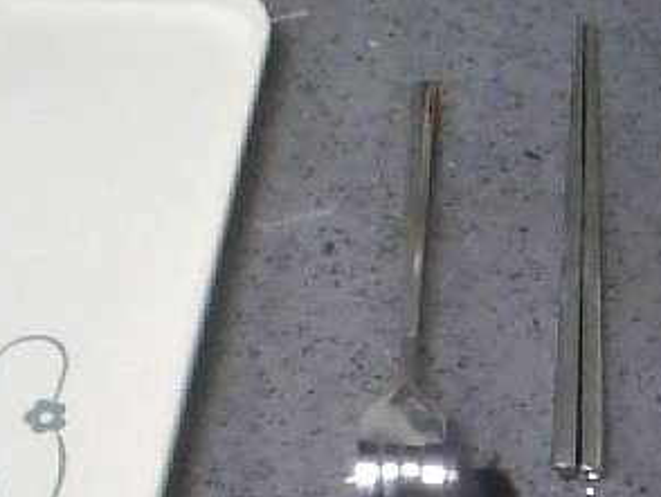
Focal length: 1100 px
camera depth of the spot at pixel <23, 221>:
36.9 cm.
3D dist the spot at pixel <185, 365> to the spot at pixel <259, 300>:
3.9 cm.
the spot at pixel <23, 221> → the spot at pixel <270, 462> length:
12.2 cm.
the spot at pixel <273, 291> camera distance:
34.5 cm.
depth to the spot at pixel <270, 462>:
30.9 cm.
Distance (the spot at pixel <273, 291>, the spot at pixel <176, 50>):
11.7 cm.
